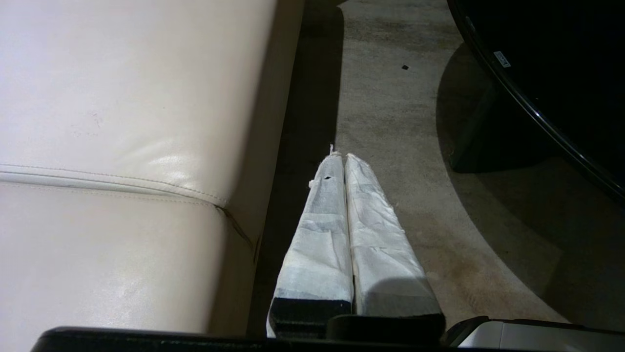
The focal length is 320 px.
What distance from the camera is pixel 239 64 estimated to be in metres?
0.372

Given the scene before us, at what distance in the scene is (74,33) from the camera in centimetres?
38.2

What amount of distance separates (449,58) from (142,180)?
0.949 metres

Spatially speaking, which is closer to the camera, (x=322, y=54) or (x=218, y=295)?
(x=218, y=295)

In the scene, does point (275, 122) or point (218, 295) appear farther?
point (275, 122)

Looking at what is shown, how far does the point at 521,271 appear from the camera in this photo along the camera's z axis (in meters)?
0.695

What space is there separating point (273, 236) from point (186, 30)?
0.464 m

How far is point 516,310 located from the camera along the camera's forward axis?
660 mm

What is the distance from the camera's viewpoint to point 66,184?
1.009 ft

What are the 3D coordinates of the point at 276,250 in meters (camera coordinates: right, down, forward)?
(-0.080, 0.151, 0.709)

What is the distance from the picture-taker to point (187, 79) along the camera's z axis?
0.357m

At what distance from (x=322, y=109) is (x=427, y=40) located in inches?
16.97

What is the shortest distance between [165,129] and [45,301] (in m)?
0.181

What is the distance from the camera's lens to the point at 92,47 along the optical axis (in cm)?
37.4

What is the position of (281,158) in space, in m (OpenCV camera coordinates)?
(-0.078, -0.061, 0.806)

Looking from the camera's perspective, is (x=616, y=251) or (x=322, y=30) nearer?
(x=616, y=251)

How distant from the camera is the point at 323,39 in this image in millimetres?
981
